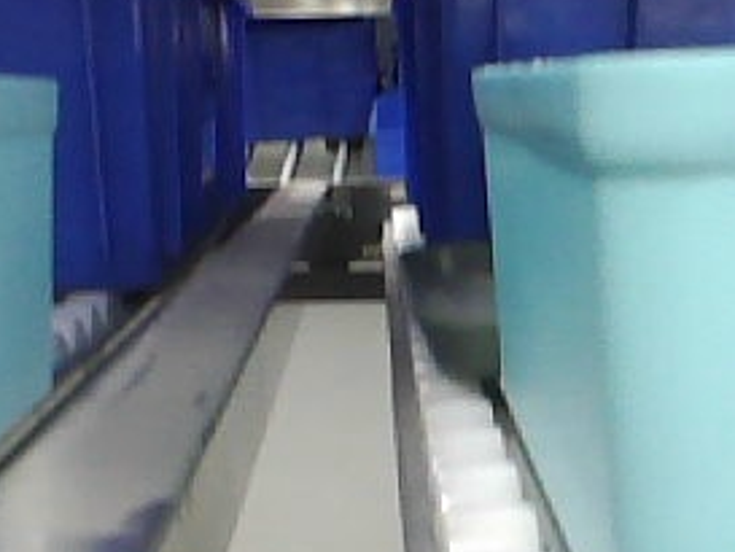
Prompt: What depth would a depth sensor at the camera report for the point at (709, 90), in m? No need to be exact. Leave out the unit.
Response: 0.23

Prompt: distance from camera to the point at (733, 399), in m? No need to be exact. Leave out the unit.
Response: 0.24

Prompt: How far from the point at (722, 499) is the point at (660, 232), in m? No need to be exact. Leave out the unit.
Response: 0.05

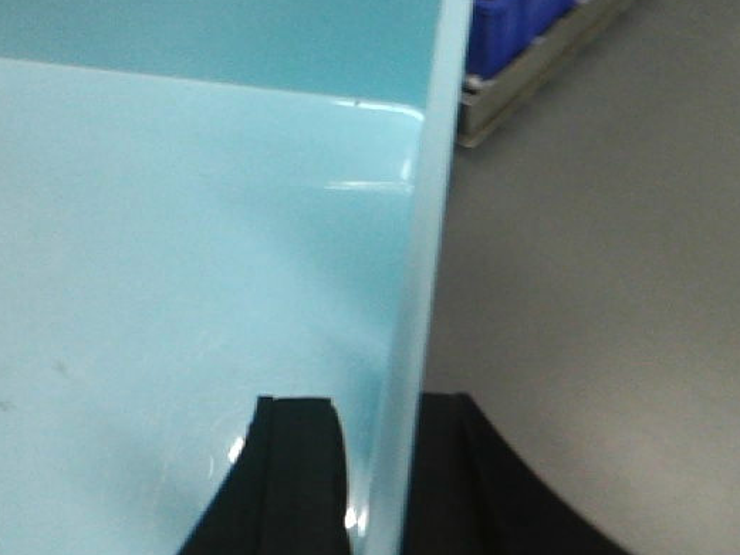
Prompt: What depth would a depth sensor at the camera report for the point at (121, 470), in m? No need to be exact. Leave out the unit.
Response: 0.20

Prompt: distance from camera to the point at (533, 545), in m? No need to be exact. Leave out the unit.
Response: 0.08

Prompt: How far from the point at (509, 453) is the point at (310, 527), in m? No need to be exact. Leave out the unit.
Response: 0.03

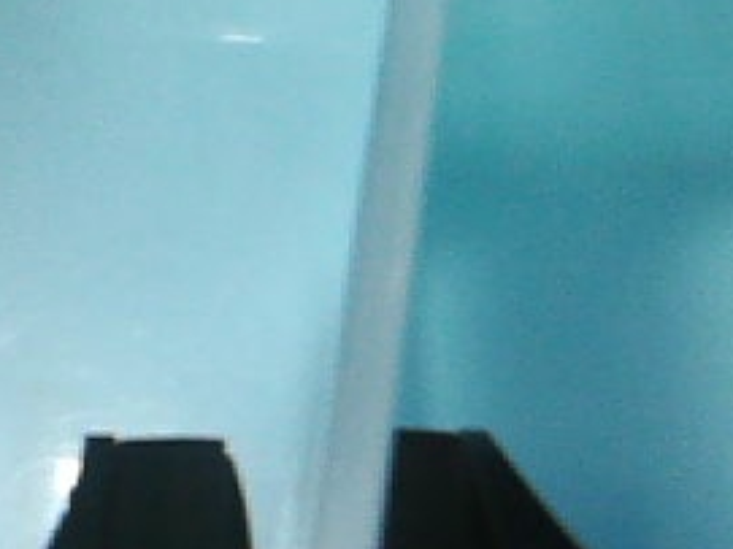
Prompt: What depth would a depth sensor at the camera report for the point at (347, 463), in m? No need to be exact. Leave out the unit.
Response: 0.09

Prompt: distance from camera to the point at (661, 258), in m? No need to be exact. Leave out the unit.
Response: 0.37

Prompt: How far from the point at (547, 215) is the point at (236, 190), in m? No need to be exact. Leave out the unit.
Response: 0.20

